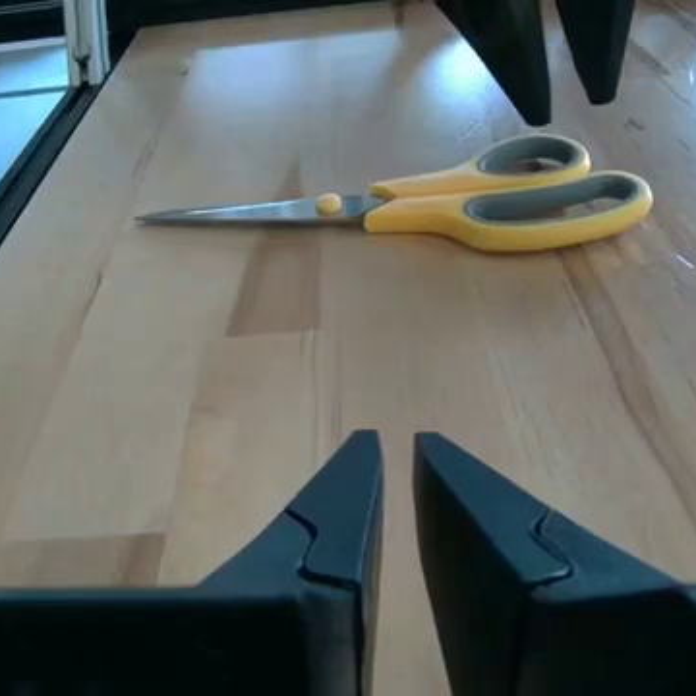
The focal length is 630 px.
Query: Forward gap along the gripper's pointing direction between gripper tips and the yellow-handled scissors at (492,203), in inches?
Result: About 5.5 in.
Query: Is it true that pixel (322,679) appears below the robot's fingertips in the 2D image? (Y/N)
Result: Y.
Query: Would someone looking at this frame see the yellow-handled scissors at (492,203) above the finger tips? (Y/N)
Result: Y.
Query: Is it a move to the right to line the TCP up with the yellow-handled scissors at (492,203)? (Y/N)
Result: Y.
